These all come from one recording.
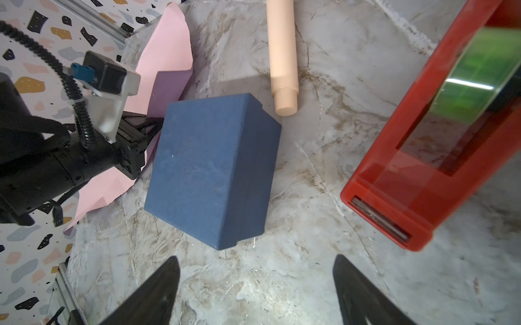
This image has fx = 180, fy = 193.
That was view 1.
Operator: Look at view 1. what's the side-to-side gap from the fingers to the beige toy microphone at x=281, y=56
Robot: 1.2 inches right
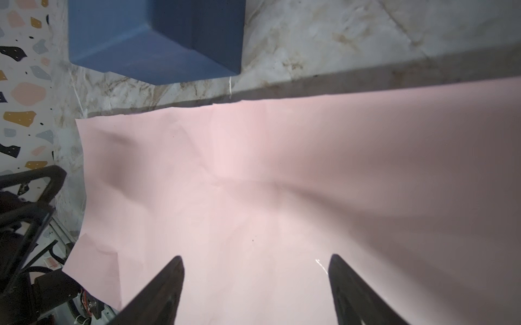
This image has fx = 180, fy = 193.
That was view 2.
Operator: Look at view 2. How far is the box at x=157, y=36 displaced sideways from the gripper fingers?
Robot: 2.0 inches left
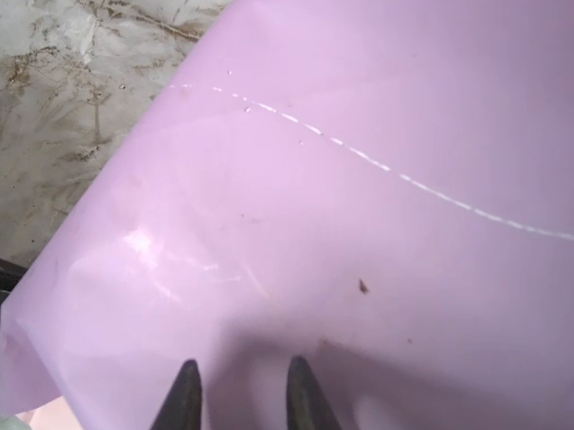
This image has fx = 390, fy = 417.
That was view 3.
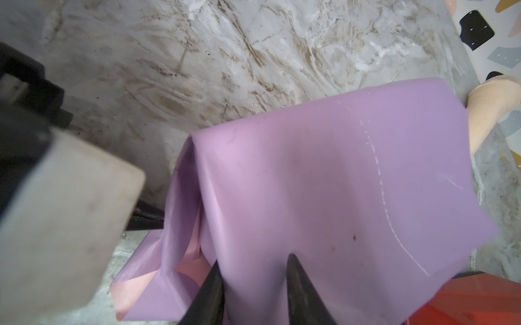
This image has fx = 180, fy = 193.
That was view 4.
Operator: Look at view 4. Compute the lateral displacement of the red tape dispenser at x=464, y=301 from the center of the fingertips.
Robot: 8.0 inches right
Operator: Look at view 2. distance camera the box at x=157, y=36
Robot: 3.8 inches
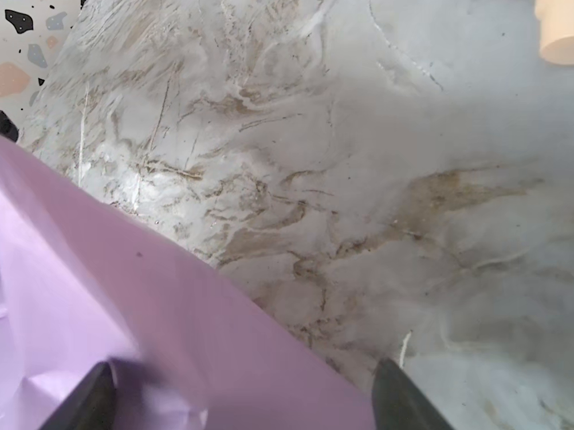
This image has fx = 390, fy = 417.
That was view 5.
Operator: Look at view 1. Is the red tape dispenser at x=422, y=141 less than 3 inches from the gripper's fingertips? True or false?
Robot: False
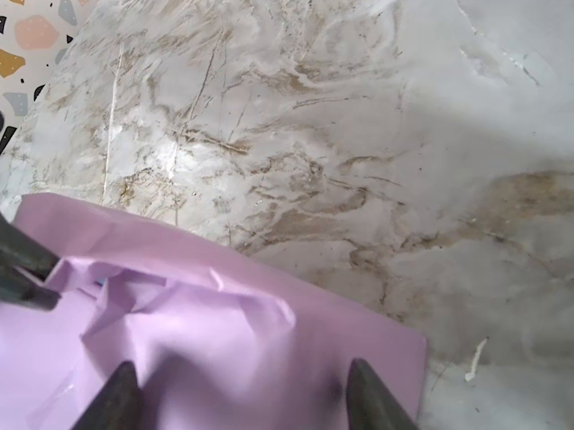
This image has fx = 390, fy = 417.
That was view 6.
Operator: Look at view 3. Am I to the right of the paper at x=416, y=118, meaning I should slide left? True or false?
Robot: False
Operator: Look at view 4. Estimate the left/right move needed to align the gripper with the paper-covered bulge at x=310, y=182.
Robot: 1.2 inches right
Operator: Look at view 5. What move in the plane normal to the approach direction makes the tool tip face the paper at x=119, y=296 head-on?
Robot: 1.1 inches left, 0.8 inches up
